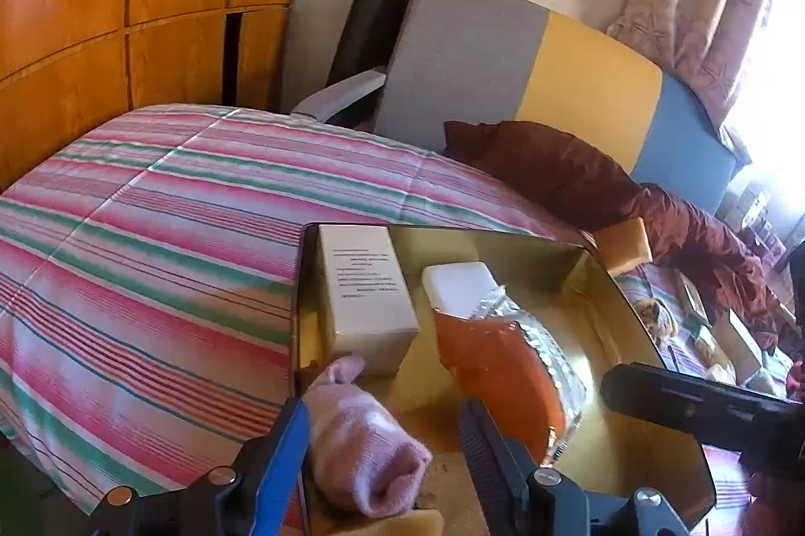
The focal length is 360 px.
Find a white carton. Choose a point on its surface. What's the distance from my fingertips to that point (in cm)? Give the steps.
Where the fingertips would meet: at (382, 404), depth: about 13.1 cm
White carton: at (363, 299), depth: about 21.2 cm
Ahead = object depth - fingertip depth = 21.2 - 13.1 = 8.1 cm
Right of the fingertips: about -1.1 cm
Down from the fingertips: about -4.1 cm
Straight-line distance = sqrt(ahead^2 + right^2 + down^2) = sqrt(8.1^2 + (-1.1)^2 + (-4.1)^2) = 9.1 cm
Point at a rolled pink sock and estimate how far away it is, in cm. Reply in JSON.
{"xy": [368, 446], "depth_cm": 14.6}
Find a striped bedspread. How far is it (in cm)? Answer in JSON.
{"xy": [127, 252], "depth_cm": 26.8}
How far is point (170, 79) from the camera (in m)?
0.669
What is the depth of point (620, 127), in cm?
74.7
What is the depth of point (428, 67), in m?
0.821
